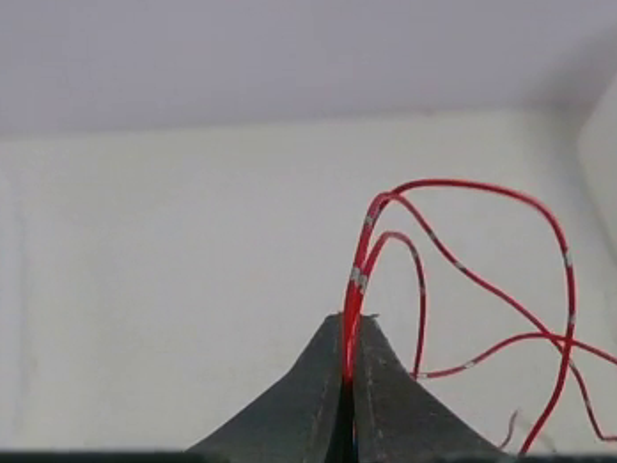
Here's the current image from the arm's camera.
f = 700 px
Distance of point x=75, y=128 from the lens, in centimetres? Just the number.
66.3

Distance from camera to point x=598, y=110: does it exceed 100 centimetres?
No

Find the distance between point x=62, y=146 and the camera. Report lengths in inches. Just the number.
26.0

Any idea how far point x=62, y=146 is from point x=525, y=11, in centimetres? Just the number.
45.2

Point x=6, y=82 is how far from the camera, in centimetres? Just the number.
59.4

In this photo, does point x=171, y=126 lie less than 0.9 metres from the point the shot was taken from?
Yes

